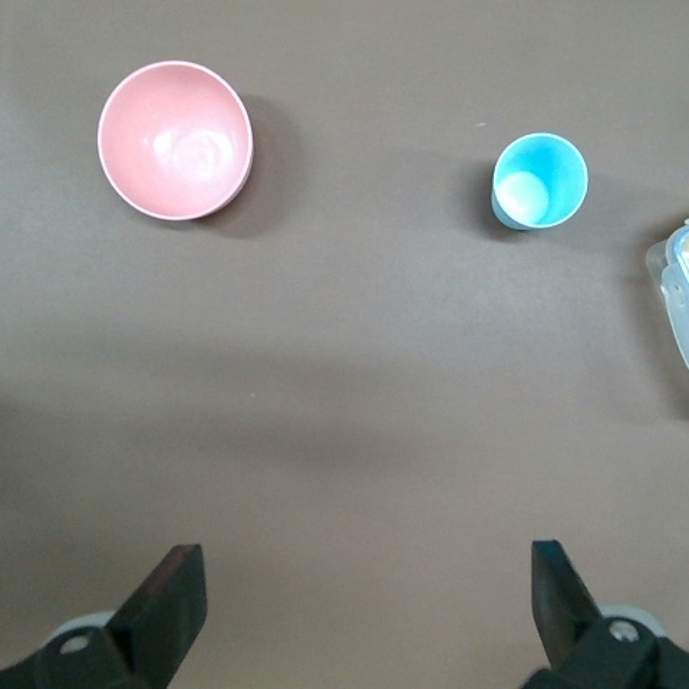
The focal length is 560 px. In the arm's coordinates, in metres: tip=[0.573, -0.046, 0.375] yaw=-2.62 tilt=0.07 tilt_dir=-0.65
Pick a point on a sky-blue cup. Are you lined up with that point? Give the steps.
Sky-blue cup: at (541, 171)
Going straight down, the gripper lands at: (402, 388)
Error right in the picture: about 0.129 m
Error up in the picture: about 0.201 m
Picture right, in the arm's axes = (cos(yaw), sin(yaw)) = (cos(-2.62), sin(-2.62)) = (-0.867, -0.498)
Picture up, in the arm's axes = (-sin(yaw), cos(yaw)) = (0.498, -0.867)
Move = error right * picture right + error up * picture up = 0.129 * (-0.867, -0.498) + 0.201 * (0.498, -0.867) = (-0.012, -0.239) m
New position = tip + move = (0.573, -0.046) + (-0.012, -0.239) = (0.561, -0.285) m
Length of the move = sqrt((-0.012)^2 + (-0.239)^2) = 0.239 m
Lined up (within 0.02 m)? 0.239 >= 0.02, so no
